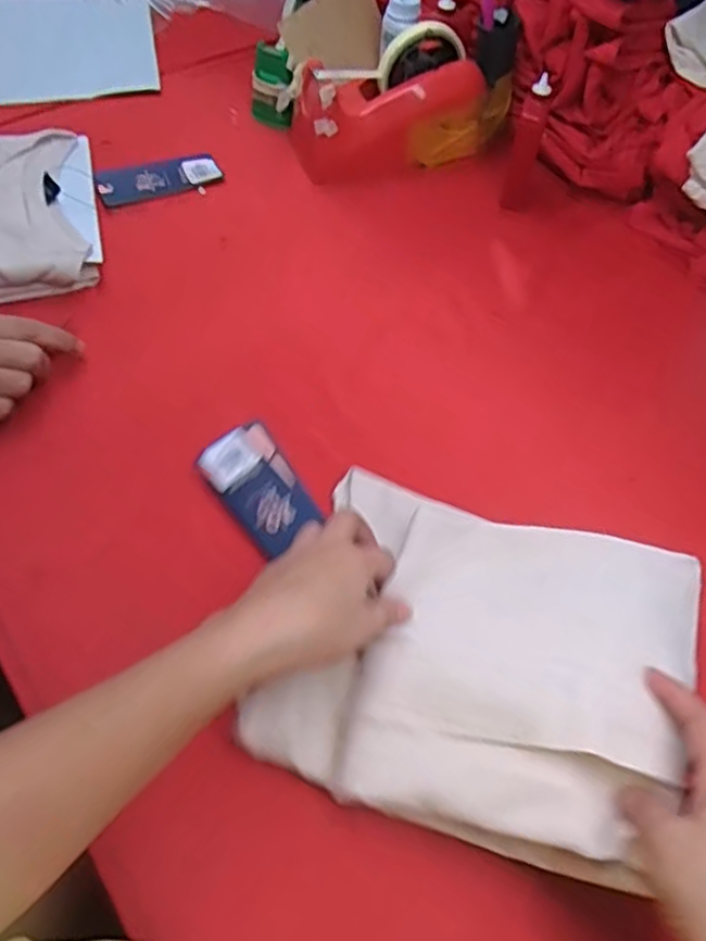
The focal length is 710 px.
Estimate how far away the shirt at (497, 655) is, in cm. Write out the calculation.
Endpoints: (238, 704), (630, 831)
Physical span ≈ 25.1 cm
Apparent span = √((630 − 238)² + (831 − 704)²) = 412 px
Depth = focal length × physical span / apparent span = 710 × 25.1 / 412 = 43.3 cm
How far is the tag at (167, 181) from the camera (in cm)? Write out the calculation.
Endpoints: (96, 191), (221, 169)
Physical span ≈ 12.6 cm
Apparent span = √((221 − 96)² + (191 − 169)²) = 127 px
Depth = focal length × physical span / apparent span = 710 × 12.6 / 127 = 70.4 cm
